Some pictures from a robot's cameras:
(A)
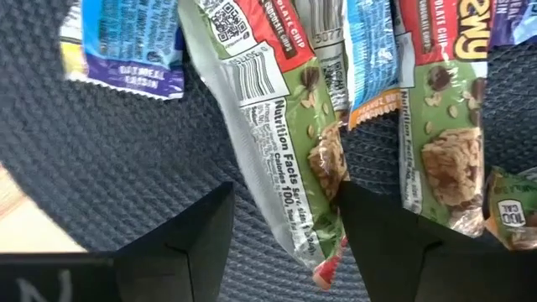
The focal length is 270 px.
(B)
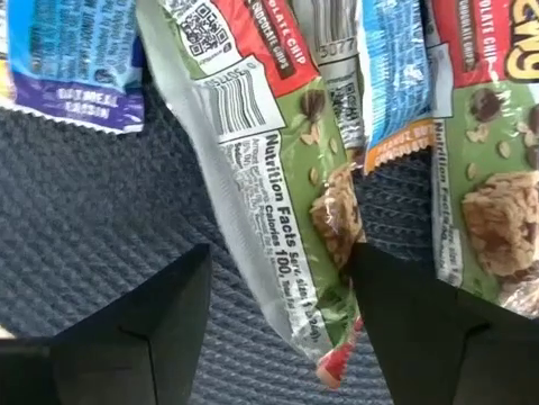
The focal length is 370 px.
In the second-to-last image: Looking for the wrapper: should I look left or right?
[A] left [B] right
[A] left
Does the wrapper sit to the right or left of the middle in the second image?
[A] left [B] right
[A] left
